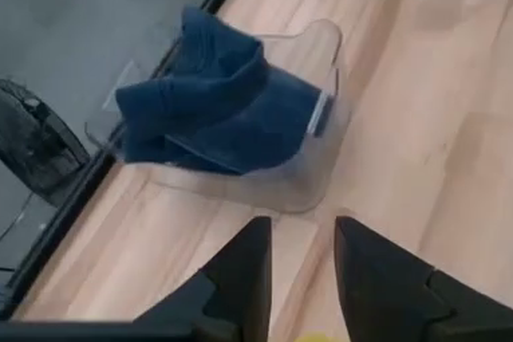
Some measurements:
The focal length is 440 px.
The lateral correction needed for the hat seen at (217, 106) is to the left.
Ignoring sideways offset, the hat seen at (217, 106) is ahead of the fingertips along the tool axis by 28.9 centimetres.
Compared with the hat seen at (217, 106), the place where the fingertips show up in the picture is lower.
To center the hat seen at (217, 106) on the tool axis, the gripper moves 5.4 centimetres to the left and 2.9 centimetres down.
